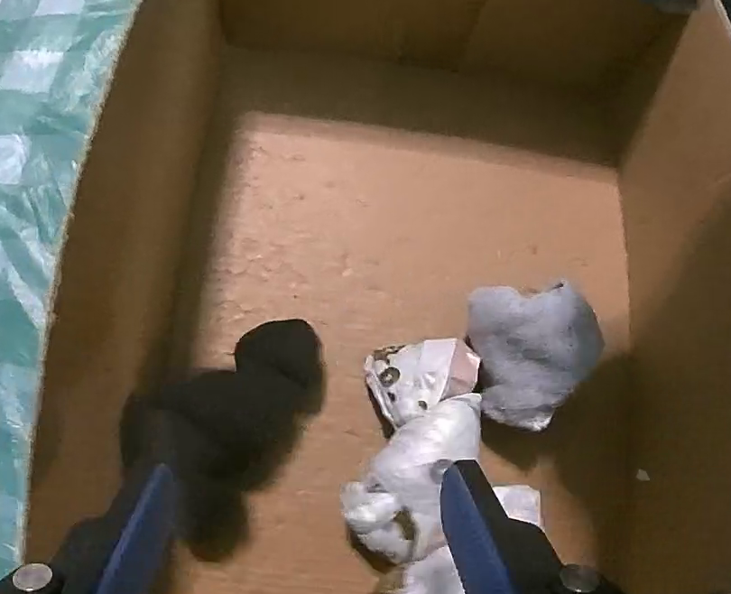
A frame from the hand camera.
distance from camera to pixel <145, 570>: 87 mm
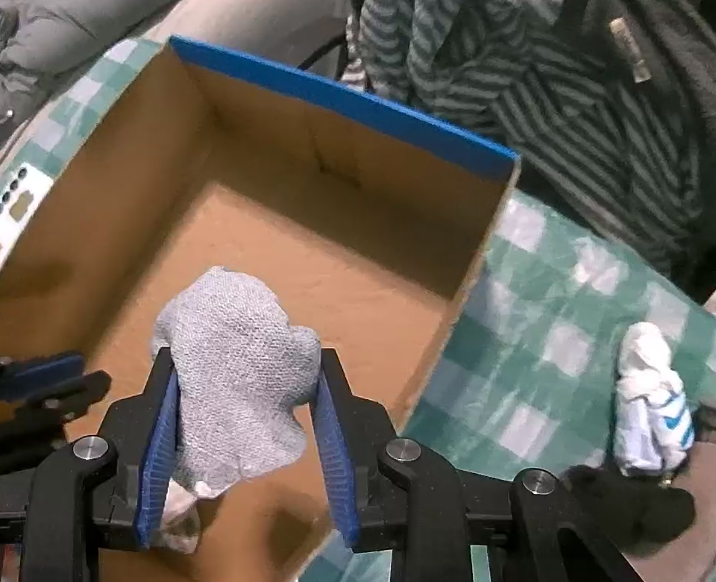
distance from camera to pixel <617, 60>: 333 mm
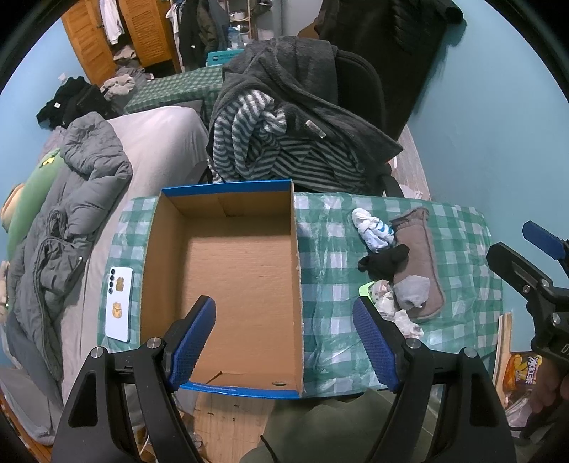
distance from camera to pixel <228, 314>: 356 mm
